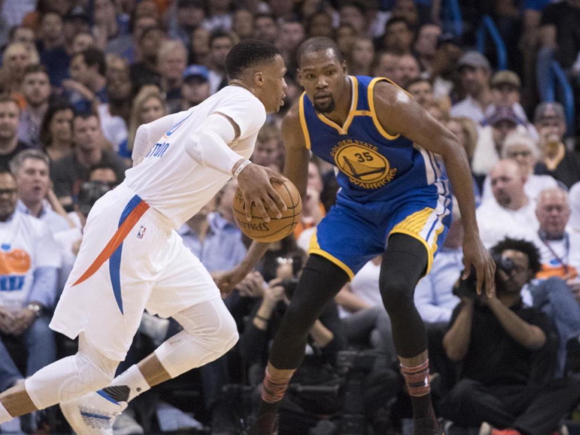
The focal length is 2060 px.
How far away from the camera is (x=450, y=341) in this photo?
46.5 ft

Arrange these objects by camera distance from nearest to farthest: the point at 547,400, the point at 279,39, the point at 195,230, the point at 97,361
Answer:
1. the point at 97,361
2. the point at 547,400
3. the point at 195,230
4. the point at 279,39

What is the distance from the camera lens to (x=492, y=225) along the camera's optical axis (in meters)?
16.5

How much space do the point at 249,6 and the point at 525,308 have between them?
10.9 metres

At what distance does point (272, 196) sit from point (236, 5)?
53.5 feet

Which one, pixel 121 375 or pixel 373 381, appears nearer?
pixel 121 375

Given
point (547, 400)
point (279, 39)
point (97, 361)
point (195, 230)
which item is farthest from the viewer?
point (279, 39)

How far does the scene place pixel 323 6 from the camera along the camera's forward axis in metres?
25.0

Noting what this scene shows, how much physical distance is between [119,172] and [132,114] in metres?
1.93

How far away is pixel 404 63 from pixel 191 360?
11021mm

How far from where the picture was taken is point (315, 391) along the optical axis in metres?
14.2

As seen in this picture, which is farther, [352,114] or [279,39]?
[279,39]

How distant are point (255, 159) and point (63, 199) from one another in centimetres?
175

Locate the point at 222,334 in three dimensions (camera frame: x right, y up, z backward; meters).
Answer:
(-0.34, -0.59, -10.40)

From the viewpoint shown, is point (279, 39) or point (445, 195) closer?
point (445, 195)

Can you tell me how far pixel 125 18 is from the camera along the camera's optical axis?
24360 mm

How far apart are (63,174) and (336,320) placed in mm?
4191

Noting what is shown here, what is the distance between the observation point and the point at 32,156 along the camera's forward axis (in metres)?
16.3

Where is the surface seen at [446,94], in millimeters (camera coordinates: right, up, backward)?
(1667, 1303, -21905)

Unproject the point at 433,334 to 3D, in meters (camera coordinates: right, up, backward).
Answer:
(1.02, -0.83, -14.61)

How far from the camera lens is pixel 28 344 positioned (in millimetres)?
14556

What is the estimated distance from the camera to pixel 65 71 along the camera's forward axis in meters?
22.1

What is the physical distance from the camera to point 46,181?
16375mm
